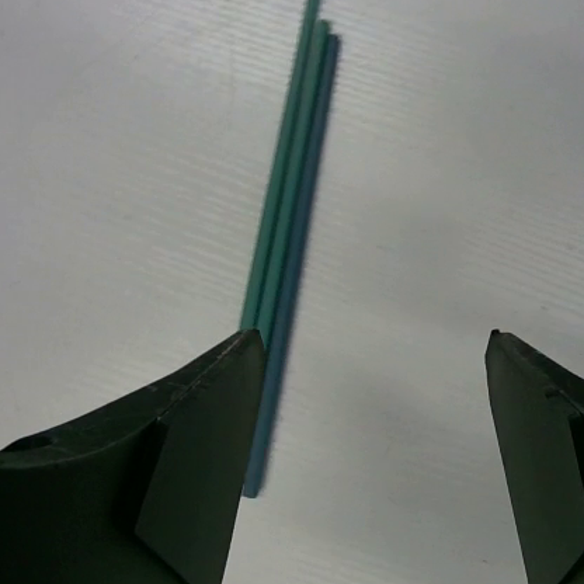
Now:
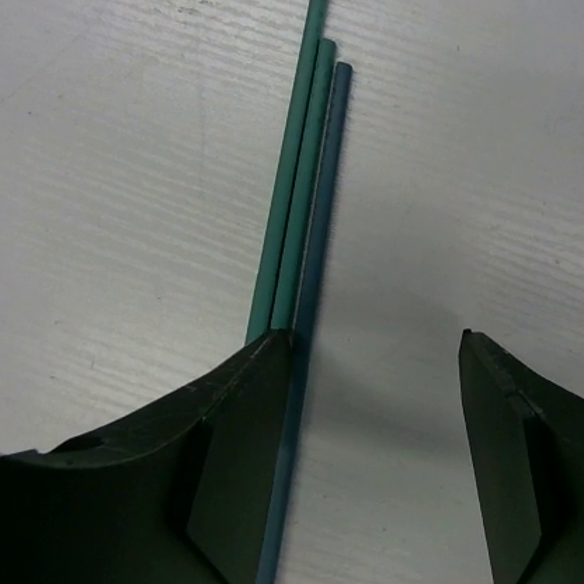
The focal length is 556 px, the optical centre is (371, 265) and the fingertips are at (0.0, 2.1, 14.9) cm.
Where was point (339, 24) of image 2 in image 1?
[330, 8]
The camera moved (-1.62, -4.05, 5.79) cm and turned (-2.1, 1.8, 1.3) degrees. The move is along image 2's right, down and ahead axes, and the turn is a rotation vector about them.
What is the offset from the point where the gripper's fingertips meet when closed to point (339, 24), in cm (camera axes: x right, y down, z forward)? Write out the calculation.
Same point in image 1: (330, 8)
Lens distortion: small
With the camera's turn undone = (330, 8) rotated by (2.1, -1.8, -1.3) degrees = (305, -17)
Shift in y = -17 - 24 = -41 px
Pixels from centre = -17 - 265 = -282 px
Depth = (focal length × move down - pixels from centre × move ahead) / shift = (556 × (-4.05) - (-282) × 5.79) / (-41) = (-2251.8 - (-1632.78)) / (-41) = -619.02 / (-41) = 15.1 cm
Right of the camera = (x - centre x) × depth / focal length = (339 - 371) × 15.1 / 556 = -0.9 cm
Down from the camera = (y - centre y) × depth / focal length = (24 - 265) × 15.1 / 556 = -6.5 cm
From the fingertips = (right, down, depth) - fingertips = (-0.9, -6.5, 15.1) - (0.0, 2.1, 14.9) = (-0.9, -8.6, 0.2) cm
Between the fingers? no
